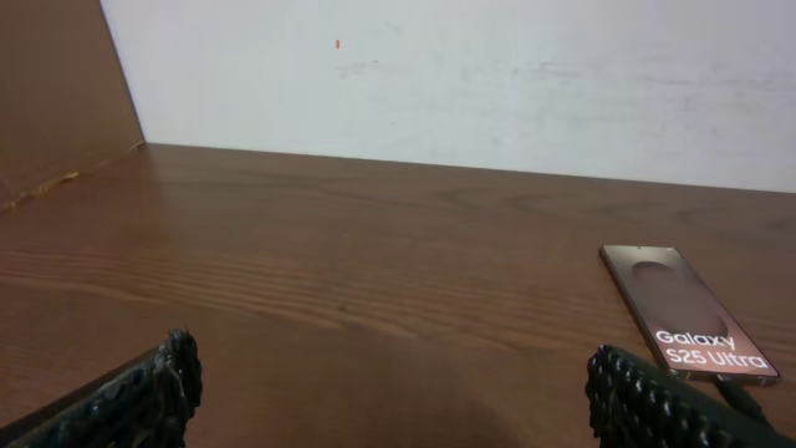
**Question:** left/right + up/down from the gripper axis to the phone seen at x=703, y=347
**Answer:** Right by 9.1 in and down by 5.7 in.

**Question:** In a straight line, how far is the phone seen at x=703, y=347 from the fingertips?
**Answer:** Roughly 12.5 in.

